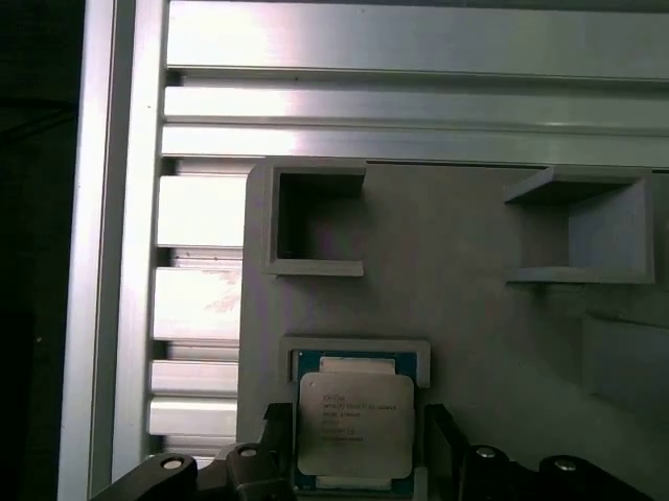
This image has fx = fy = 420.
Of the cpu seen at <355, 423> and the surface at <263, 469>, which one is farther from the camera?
cpu seen at <355, 423>
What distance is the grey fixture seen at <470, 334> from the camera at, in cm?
17.0
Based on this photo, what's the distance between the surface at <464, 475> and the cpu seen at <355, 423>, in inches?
1.8
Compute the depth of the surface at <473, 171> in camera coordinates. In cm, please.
17.4
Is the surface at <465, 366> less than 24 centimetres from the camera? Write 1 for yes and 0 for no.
1
